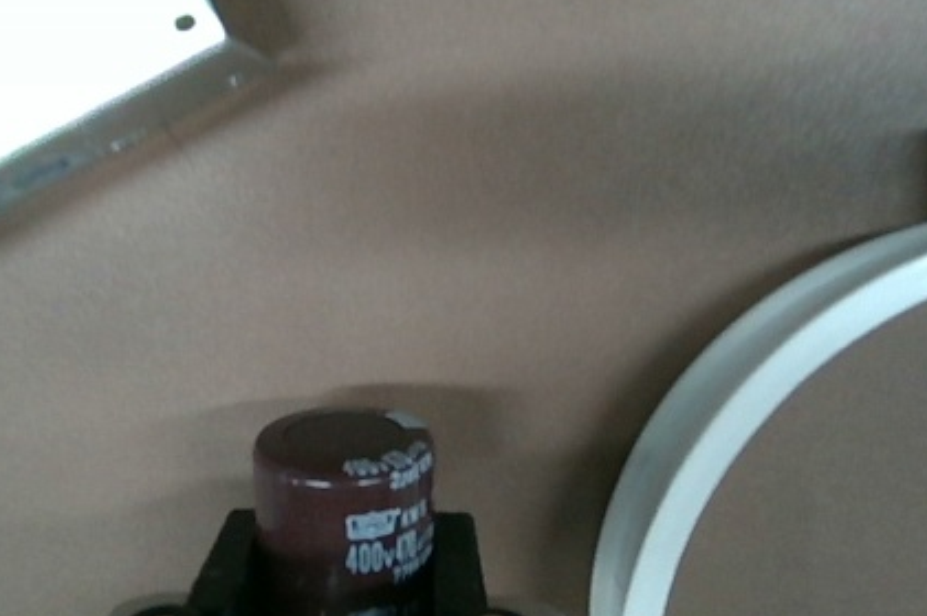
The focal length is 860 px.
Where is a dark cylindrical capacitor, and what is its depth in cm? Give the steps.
Pixel: (342, 478)
Opposite edges: (263, 571), (430, 571)
Size in pixels = 430 - 263 = 167 px
True size ≈ 2.7 cm
Depth = focal length · true size / size in pixels = 860 · 2.7 / 167 = 13.9 cm
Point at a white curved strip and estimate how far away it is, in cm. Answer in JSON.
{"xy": [754, 368], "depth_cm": 14.8}
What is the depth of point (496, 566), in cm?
17.6
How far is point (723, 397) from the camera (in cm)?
15.1
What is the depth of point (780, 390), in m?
0.146
